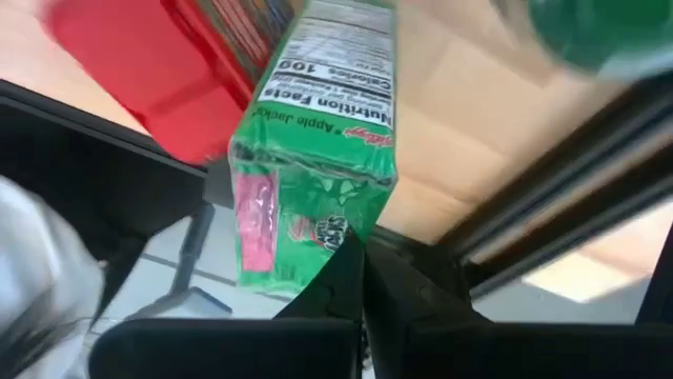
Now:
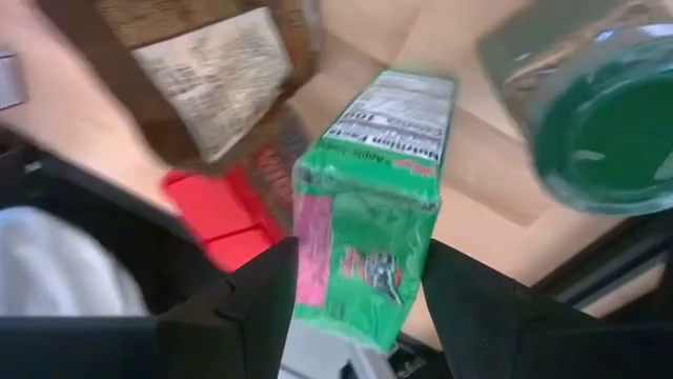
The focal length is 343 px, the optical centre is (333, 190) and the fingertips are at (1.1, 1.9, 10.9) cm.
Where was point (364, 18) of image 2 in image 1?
out of view
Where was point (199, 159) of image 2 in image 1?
out of view
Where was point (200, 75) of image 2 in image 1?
out of view
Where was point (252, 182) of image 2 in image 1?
[199, 3]
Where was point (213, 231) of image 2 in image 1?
[150, 94]
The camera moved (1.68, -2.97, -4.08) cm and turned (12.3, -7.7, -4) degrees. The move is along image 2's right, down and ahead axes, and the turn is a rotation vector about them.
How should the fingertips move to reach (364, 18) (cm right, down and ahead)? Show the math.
Match in image 1: out of view, so can't triangulate
Depth ≈ 17.5 cm
Right of the camera = (x - centre x) * depth / focal length = (364 - 333) * 17.5 / 343 = 1.6 cm
Down from the camera = (y - centre y) * depth / focal length = (18 - 190) * 17.5 / 343 = -8.8 cm
Offset = (right, down, depth) - fingertips = (1.6, -8.8, 17.5) - (1.1, 1.9, 10.9) = (0.5, -10.7, 6.6) cm
Would the fingertips close on that exact spot? no
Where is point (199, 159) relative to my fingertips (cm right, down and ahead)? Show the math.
Match in image 1: out of view, so can't triangulate
Depth ≈ 10.8 cm
Right of the camera = (x - centre x) * depth / focal length = (199 - 333) * 10.8 / 343 = -4.2 cm
Down from the camera = (y - centre y) * depth / focal length = (159 - 190) * 10.8 / 343 = -1.0 cm
Offset = (right, down, depth) - fingertips = (-4.2, -1.0, 10.8) - (1.1, 1.9, 10.9) = (-5.3, -2.9, -0.1) cm
Would the fingertips close on that exact spot? no
